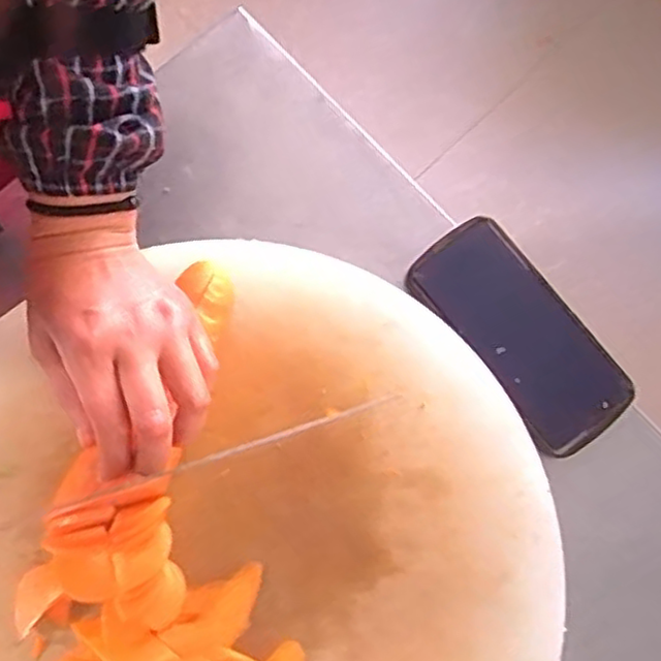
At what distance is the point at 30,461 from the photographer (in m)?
0.425

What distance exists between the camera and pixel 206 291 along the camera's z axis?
0.425 meters

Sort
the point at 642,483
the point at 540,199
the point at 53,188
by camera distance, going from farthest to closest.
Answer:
1. the point at 540,199
2. the point at 642,483
3. the point at 53,188

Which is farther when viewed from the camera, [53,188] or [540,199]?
[540,199]

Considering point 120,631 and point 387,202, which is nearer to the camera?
point 120,631

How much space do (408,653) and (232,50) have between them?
1.399 ft

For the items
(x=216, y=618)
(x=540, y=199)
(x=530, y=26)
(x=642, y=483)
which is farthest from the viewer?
(x=540, y=199)

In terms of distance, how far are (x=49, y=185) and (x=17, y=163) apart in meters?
0.020

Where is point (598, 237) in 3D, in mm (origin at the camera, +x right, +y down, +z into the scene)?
(618, -216, 1629)

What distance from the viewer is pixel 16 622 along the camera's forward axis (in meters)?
0.403

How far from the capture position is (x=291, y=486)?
0.440 metres

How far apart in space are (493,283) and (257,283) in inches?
6.36

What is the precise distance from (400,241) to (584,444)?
0.618ft

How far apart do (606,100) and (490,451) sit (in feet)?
4.000

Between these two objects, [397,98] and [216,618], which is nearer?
[216,618]

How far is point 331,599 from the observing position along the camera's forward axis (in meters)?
0.428

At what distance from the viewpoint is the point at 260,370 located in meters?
0.450

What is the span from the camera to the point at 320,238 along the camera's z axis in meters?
0.498

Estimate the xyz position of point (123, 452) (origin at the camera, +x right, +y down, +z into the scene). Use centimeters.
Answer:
(-10.7, 6.3, 36.4)

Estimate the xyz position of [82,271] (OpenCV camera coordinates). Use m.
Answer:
(-0.132, -0.032, 0.375)

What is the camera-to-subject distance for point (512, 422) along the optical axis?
452 mm

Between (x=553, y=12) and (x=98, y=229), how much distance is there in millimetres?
1222

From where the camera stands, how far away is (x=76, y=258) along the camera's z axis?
1.240 ft
